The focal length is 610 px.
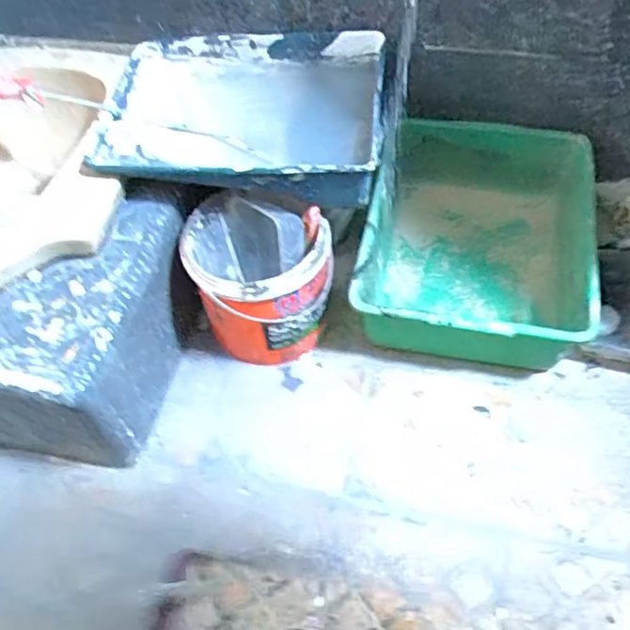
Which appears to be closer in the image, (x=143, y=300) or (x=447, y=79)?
(x=143, y=300)

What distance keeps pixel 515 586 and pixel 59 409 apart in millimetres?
547

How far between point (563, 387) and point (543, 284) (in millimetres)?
170

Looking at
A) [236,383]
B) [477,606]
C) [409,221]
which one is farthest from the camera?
[409,221]

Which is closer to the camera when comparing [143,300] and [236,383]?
[143,300]

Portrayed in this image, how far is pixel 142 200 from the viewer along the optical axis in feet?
2.58

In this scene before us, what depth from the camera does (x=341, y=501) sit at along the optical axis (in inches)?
29.92

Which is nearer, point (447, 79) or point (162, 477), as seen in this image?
point (162, 477)

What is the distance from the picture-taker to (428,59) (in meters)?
0.91

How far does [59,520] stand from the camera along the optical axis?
2.492 ft

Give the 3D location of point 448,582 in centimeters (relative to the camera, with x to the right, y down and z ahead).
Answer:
(15.2, 30.4, 69.6)

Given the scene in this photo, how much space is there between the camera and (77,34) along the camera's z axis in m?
1.02

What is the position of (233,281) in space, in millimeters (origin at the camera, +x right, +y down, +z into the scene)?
(-96, -40, 726)

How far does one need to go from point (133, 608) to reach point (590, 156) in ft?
2.83

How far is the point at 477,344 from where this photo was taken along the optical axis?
86.9cm

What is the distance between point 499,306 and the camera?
2.944ft

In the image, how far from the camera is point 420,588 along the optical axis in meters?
0.69

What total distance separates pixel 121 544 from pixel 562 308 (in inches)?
25.99

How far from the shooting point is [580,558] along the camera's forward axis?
70.2 centimetres

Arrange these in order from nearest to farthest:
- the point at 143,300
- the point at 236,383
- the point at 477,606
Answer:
1. the point at 477,606
2. the point at 143,300
3. the point at 236,383

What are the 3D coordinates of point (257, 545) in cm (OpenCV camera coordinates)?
(-6.9, 27.5, 73.0)

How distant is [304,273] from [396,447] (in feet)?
0.85

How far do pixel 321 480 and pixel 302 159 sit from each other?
406mm
